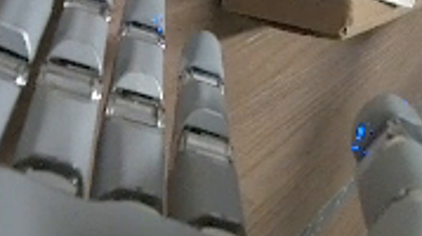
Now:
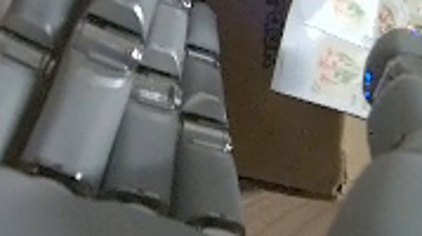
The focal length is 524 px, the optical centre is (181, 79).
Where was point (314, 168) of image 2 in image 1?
[320, 13]
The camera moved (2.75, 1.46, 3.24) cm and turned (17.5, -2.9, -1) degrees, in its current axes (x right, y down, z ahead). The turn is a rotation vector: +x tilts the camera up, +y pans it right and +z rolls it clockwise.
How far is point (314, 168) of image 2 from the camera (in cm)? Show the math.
Match in image 1: (320, 13)
Lens distortion: small, but non-square pixels can throw off triangulation
Depth ≈ 18.8 cm
